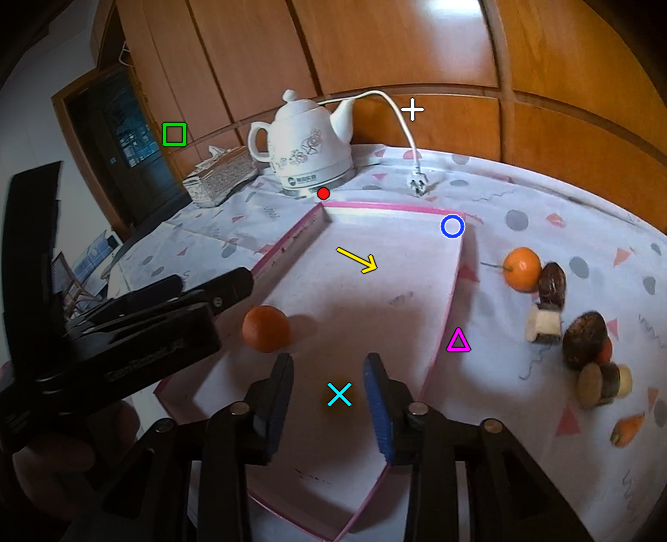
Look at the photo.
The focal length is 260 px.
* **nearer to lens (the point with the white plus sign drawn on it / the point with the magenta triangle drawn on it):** The point with the magenta triangle drawn on it.
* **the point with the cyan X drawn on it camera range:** 17.1 centimeters.
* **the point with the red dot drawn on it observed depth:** 39.0 centimeters.
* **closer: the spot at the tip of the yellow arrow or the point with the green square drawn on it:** The spot at the tip of the yellow arrow.
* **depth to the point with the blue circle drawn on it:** 24.7 centimeters.
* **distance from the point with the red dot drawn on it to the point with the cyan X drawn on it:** 31.7 centimeters.
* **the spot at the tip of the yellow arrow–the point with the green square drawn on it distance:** 127.7 centimeters.
